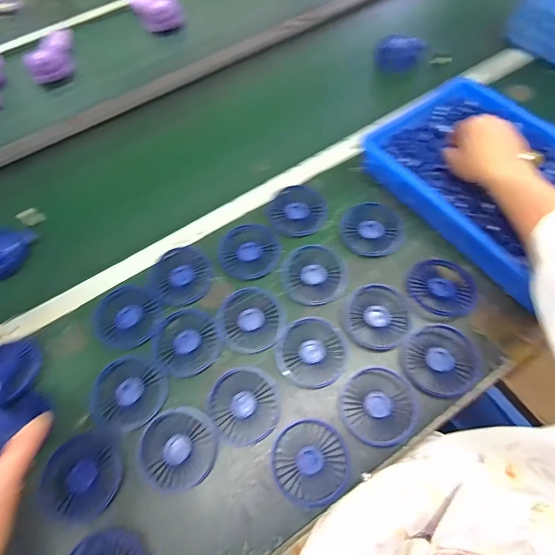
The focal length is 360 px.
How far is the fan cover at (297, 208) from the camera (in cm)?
56.2
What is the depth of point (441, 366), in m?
0.453
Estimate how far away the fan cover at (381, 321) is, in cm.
48.6
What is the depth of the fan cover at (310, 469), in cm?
42.0
